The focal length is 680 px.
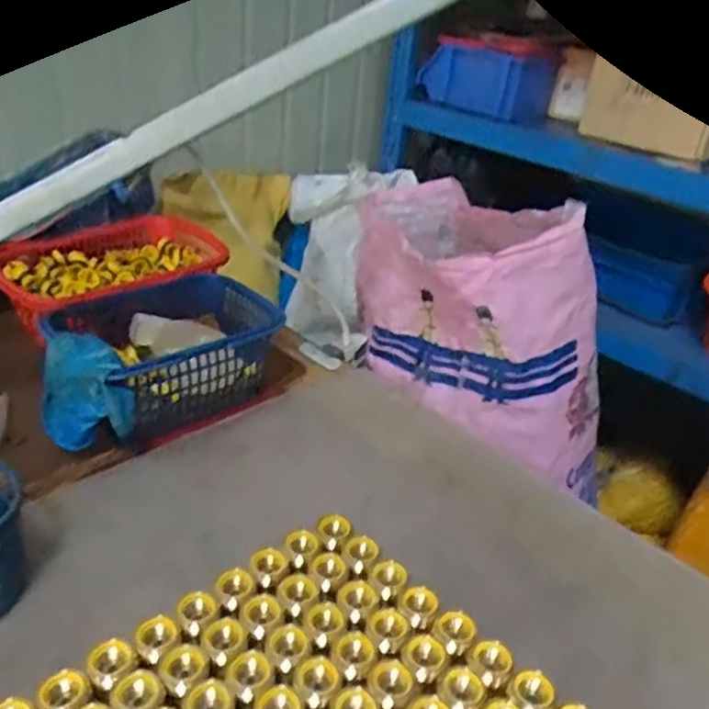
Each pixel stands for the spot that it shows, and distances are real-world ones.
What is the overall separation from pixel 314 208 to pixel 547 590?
772mm

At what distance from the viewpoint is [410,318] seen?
86.2 centimetres

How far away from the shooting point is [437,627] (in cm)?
48.7

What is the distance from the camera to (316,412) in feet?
2.592

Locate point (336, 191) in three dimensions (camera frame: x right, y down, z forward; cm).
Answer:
(-3.1, -28.4, 118.8)

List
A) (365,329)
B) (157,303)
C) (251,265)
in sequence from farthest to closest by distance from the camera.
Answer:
(251,265)
(365,329)
(157,303)

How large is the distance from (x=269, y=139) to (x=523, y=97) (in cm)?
47.3

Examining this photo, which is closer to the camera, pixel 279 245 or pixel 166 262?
pixel 166 262

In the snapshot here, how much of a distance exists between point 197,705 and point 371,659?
0.377ft

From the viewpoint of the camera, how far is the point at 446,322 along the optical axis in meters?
0.801

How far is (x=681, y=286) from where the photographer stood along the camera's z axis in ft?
3.798

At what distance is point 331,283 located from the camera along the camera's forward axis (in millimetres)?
1184

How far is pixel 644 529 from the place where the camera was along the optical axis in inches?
59.18

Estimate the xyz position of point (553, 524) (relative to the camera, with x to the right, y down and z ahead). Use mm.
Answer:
(193, 165, 661)

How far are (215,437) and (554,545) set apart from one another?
37.2cm

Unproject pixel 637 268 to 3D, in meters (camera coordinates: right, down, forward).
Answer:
(0.488, -0.148, 1.174)

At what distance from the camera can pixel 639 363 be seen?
120.4 centimetres

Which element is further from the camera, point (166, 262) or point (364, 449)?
point (166, 262)

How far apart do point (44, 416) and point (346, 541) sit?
0.360 m

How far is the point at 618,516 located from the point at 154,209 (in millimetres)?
1175

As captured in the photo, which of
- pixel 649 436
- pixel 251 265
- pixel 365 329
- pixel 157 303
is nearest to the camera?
pixel 157 303

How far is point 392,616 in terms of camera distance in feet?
1.583

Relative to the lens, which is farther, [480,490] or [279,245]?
[279,245]
